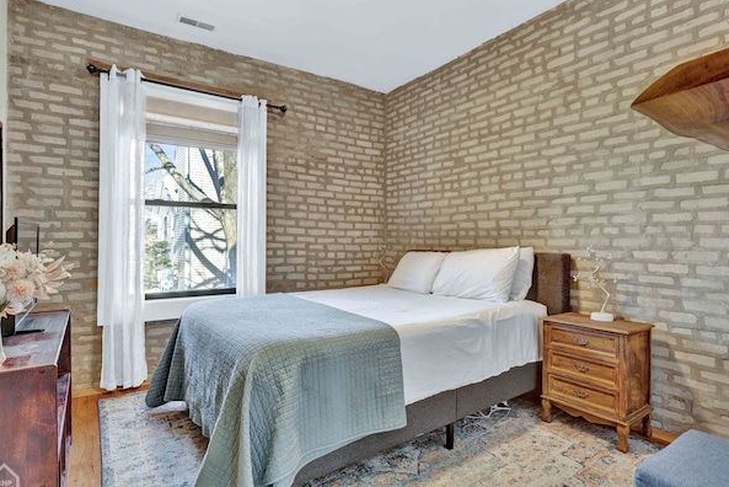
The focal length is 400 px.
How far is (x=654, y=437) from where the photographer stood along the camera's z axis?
2320 mm

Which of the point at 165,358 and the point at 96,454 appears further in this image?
the point at 165,358

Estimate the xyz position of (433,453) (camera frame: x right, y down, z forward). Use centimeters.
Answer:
(39, 117, 221)

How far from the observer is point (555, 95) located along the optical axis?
2926 mm

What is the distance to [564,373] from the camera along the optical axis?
247 cm

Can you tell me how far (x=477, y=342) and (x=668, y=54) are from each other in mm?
2090

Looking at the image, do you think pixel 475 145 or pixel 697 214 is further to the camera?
pixel 475 145

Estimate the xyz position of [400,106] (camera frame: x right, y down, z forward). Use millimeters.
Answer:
(409, -1556, 4465)

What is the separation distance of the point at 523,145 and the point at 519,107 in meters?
0.32

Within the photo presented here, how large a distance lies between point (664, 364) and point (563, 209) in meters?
1.16

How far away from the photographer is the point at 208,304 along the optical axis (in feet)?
8.88

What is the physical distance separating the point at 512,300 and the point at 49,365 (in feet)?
8.55

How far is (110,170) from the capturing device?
307 cm

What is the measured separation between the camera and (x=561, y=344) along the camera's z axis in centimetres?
249

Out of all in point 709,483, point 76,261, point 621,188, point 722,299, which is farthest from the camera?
point 76,261

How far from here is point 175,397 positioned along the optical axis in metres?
2.59

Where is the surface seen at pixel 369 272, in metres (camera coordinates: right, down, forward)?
(0.06, 0.33, 4.53)

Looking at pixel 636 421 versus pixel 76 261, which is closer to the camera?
pixel 636 421

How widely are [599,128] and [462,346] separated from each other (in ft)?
5.81

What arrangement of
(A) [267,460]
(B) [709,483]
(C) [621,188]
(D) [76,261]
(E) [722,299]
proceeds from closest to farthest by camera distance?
(B) [709,483] → (A) [267,460] → (E) [722,299] → (C) [621,188] → (D) [76,261]

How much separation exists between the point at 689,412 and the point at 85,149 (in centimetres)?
446

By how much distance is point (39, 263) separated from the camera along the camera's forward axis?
1645 millimetres

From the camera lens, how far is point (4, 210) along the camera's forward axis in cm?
269
